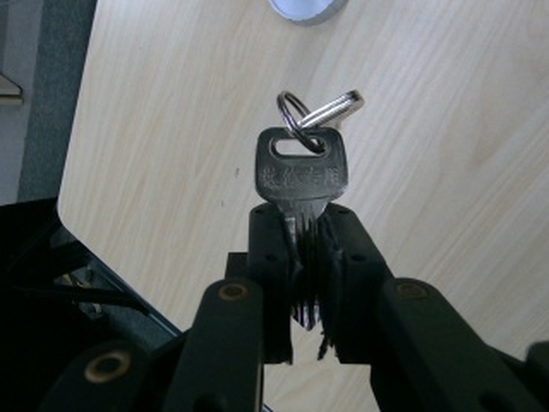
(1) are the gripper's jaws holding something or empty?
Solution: holding something
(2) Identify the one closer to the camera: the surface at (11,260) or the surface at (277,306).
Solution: the surface at (277,306)
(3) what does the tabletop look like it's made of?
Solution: light wood or wood laminate
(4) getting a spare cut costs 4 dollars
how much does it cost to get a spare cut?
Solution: 4 dollars
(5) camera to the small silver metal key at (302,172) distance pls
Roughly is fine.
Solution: 0.10 m
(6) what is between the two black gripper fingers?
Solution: a key
